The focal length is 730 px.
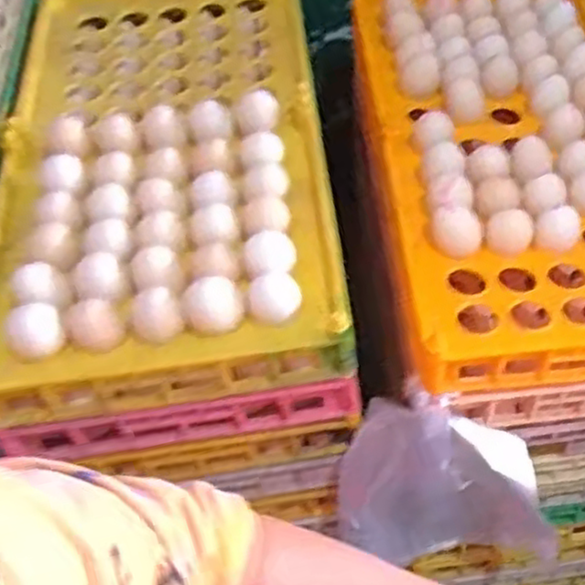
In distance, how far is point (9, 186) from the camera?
2.363ft

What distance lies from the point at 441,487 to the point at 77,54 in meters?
0.632

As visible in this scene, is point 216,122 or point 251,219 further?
point 216,122

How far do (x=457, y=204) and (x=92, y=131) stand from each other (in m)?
0.363

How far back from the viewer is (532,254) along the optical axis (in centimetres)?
65.7

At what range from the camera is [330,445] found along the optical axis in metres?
0.650

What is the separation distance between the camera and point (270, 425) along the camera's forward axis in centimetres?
62.4

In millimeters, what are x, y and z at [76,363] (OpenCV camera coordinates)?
(-158, 56, 574)

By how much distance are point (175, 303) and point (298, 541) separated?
0.228 metres

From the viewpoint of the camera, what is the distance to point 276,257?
1.908 feet

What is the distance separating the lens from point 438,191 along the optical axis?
668 millimetres

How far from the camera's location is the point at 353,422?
62.6 centimetres

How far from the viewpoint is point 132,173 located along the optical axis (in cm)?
71.3

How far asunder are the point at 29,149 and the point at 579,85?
55.7 centimetres

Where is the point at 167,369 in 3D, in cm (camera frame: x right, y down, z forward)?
(-9.0, 5.8, 55.3)

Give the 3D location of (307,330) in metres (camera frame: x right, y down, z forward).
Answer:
(0.012, 0.030, 0.564)

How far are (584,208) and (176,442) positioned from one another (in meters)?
0.432

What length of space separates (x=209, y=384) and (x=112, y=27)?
531 millimetres

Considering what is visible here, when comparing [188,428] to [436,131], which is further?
[436,131]

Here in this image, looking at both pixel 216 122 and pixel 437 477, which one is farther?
pixel 216 122

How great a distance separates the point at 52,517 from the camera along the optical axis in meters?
0.303
